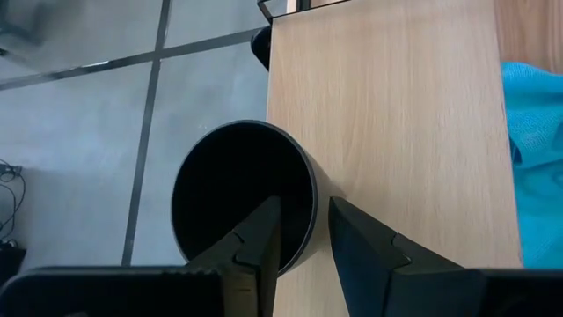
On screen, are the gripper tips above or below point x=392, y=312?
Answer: above
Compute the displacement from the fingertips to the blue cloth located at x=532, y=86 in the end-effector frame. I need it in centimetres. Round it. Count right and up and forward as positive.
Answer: (26, 3, 22)
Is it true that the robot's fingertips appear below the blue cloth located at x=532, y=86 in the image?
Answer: yes
